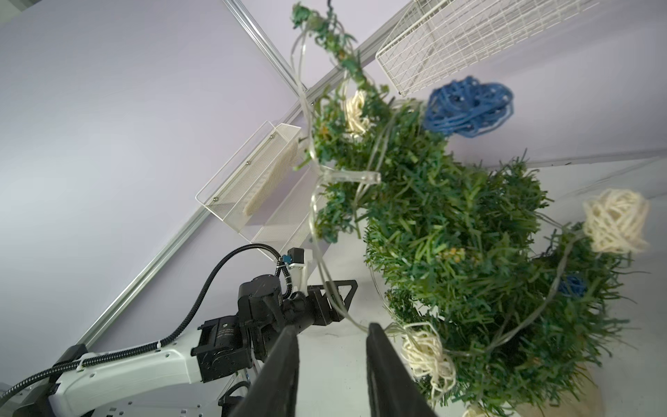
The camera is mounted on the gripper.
If the camera swivels sideways, in which direction, left or right, does the blue ball @ (x=469, y=108) get centred before it is lost? right
Which half of the picture would contain the blue ball @ (x=469, y=108), left or right, after a flip that keeps the top and bottom edges where they are? left
If the image is read out row by row starting from the top, is the cream ball @ (x=425, y=354) reached after the blue ball @ (x=469, y=108)? yes
